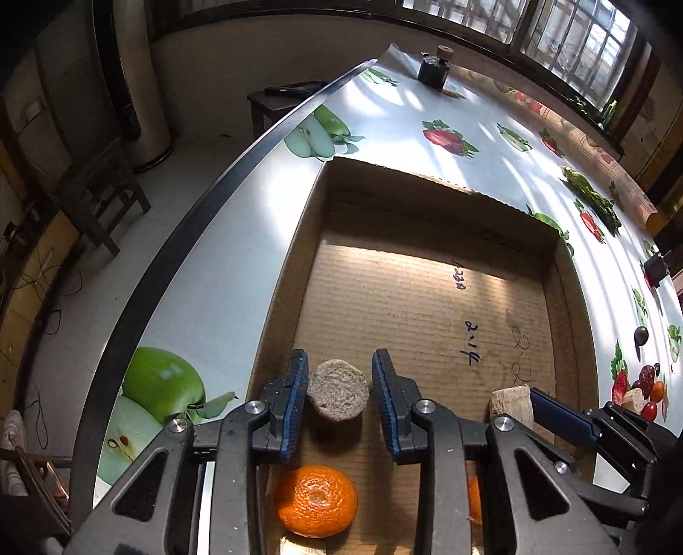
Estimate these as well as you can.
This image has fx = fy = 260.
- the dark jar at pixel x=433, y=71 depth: 0.35 meters
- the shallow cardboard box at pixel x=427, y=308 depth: 0.15 meters
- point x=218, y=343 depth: 0.13 meters
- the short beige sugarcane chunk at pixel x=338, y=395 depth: 0.11 meters
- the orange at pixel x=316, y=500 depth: 0.08 meters
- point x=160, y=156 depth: 1.25 meters
